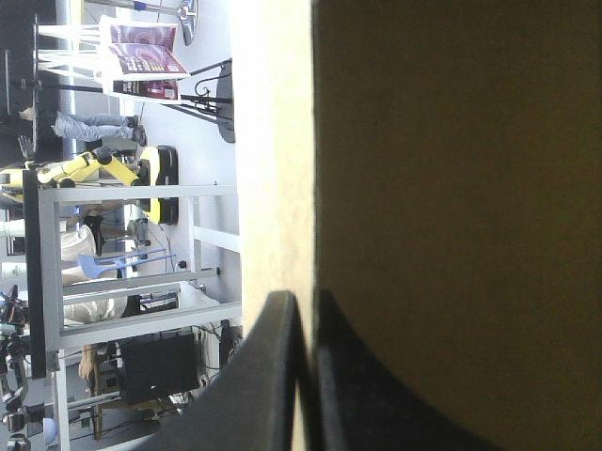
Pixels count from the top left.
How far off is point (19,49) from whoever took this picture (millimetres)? Roughly 2636 millimetres from the viewpoint.
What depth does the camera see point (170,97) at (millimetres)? Maybe 2892 millimetres.
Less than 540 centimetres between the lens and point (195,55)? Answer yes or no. Yes.
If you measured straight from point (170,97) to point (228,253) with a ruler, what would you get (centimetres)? It's about 106.1 centimetres.
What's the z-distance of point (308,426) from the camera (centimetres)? The camera is 10.0 centimetres from point (308,426).
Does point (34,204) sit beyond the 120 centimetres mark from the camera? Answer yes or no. Yes.
